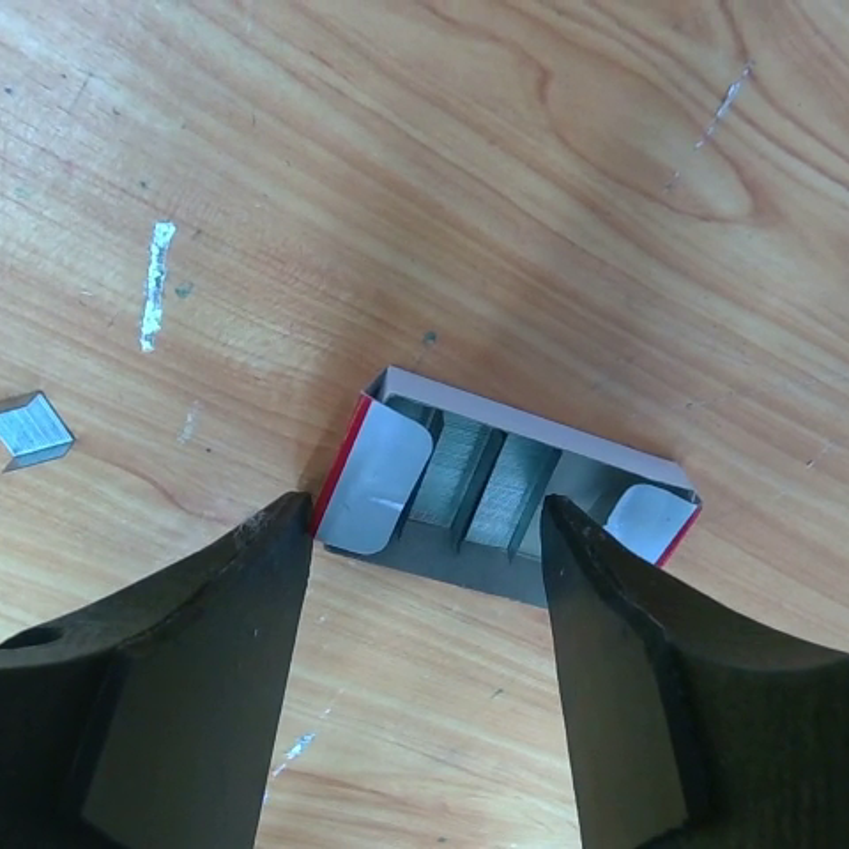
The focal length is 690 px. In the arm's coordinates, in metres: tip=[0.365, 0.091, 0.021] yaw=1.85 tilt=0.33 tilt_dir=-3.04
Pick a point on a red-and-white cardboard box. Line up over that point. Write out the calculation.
Red-and-white cardboard box: at (443, 478)
Going straight down, the gripper lands at: (424, 503)
Offset right in the picture: about 0.004 m
Offset up in the picture: about 0.007 m
Picture right, in the arm's axes = (cos(yaw), sin(yaw)) = (cos(1.85), sin(1.85)) = (-0.276, 0.961)
Picture up, in the arm's axes = (-sin(yaw), cos(yaw)) = (-0.961, -0.276)
Move = offset right * picture right + offset up * picture up = 0.004 * (-0.276, 0.961) + 0.007 * (-0.961, -0.276) = (-0.008, 0.002) m
Goal = tip + move = (0.365, 0.091) + (-0.008, 0.002) = (0.357, 0.093) m
Distance to move = sqrt((-0.008)^2 + 0.002^2) = 0.008 m
Lined up before moving (within 0.02 m)? 0.008 < 0.02, so yes
